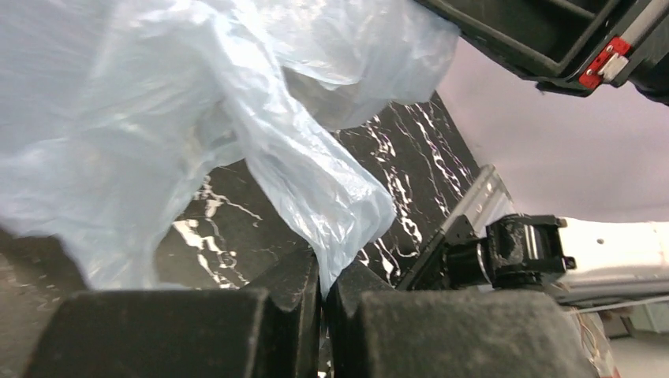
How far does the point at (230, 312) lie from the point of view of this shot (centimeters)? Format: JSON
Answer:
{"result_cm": 3.2}
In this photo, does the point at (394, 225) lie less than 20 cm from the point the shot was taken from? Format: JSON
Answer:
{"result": false}
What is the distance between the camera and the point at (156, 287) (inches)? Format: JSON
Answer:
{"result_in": 9.9}
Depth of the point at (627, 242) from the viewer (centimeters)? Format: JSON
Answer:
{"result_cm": 35.4}
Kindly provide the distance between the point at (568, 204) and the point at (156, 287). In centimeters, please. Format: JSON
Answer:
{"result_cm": 69.6}
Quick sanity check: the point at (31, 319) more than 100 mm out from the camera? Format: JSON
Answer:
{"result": true}
